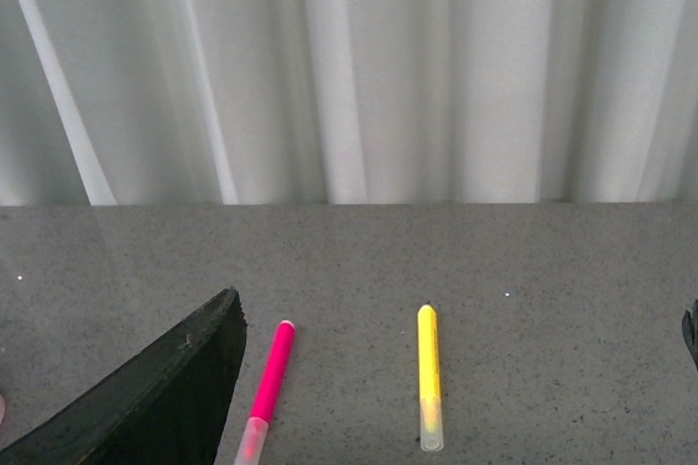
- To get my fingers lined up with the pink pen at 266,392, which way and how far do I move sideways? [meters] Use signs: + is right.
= -0.124
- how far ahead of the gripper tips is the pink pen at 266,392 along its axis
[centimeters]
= 17.8
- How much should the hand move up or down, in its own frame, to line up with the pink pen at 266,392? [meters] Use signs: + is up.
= -0.249
